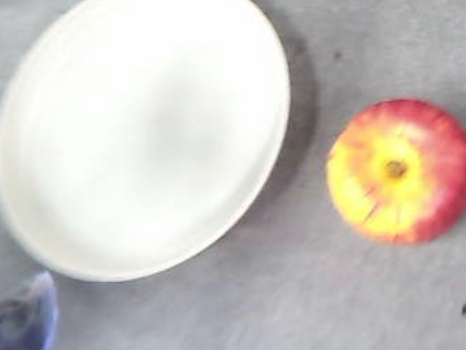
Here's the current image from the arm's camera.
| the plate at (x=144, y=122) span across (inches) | 8.0 |
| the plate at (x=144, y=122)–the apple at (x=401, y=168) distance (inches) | 7.6 |
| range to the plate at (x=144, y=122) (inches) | 16.2 |
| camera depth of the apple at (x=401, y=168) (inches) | 11.3 |
